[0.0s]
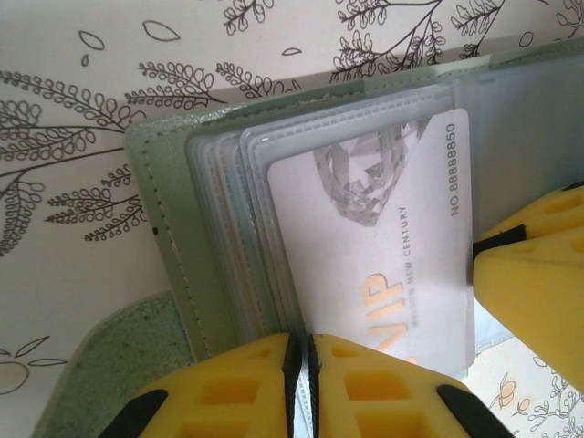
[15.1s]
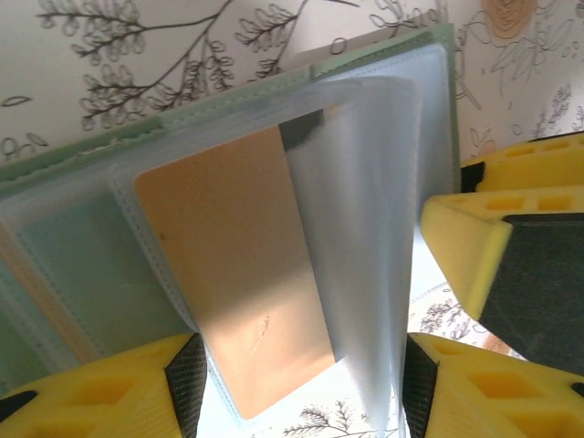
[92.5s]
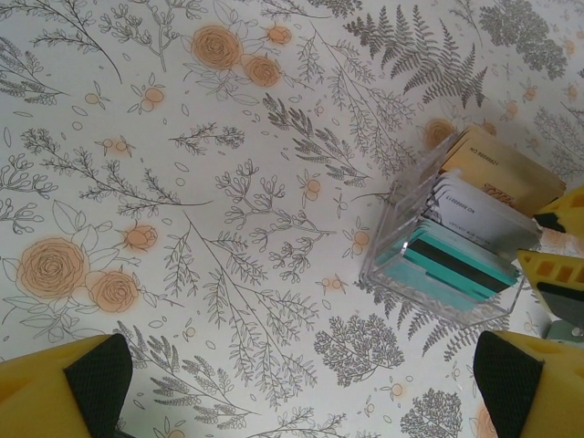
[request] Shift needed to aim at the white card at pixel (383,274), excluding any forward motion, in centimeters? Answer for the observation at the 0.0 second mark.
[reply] The end effector points straight at the white card at pixel (383,274) after shifting 2.1 centimeters to the right and 1.8 centimeters up.
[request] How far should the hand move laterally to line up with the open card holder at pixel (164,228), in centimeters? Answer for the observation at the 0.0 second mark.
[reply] Measured sideways from the fingers, the position of the open card holder at pixel (164,228) is 3.1 centimeters to the left.
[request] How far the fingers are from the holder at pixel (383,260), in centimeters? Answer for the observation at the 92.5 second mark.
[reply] Measured from the fingertips, the holder at pixel (383,260) is 17.9 centimeters away.
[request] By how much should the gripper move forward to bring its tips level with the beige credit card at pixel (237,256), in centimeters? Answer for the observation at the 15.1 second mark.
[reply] Looking down the gripper's axis, the fingertips are behind the beige credit card at pixel (237,256) by 1.6 centimeters.
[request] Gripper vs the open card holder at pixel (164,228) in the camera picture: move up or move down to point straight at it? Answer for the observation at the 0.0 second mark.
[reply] To be aimed dead at the open card holder at pixel (164,228), I should move in my camera view up.
